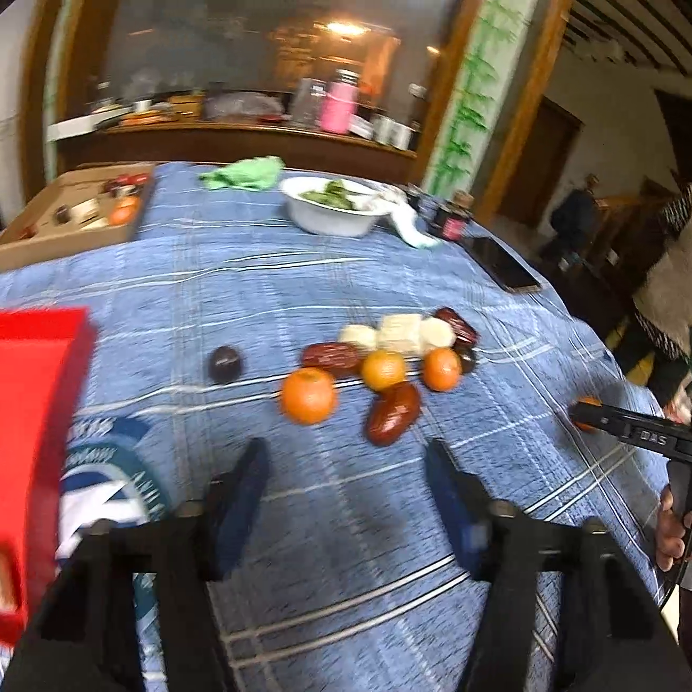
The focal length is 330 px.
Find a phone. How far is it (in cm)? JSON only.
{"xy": [502, 268], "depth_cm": 46.6}
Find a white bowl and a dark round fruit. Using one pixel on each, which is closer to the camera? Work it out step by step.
White bowl: pixel (322, 220), depth: about 38.2 cm
Dark round fruit: pixel (224, 361), depth: about 20.5 cm
Depths: 20.5 < 38.2
Answer: dark round fruit
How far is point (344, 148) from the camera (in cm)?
73.7
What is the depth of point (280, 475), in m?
0.18
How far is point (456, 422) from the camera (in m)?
0.24
